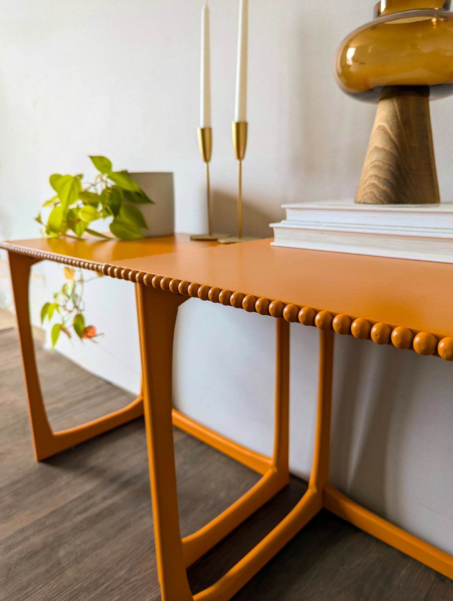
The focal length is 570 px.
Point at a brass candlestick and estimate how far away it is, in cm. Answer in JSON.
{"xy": [240, 157], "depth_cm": 95.3}
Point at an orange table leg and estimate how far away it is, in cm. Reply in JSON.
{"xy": [32, 382], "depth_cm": 120.3}
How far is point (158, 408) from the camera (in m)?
0.778
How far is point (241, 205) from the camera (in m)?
1.104
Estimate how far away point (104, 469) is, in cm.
119.0
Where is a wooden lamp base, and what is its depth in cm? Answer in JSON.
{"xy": [401, 151], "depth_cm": 72.7}
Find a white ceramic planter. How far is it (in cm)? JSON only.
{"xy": [162, 200], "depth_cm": 103.6}
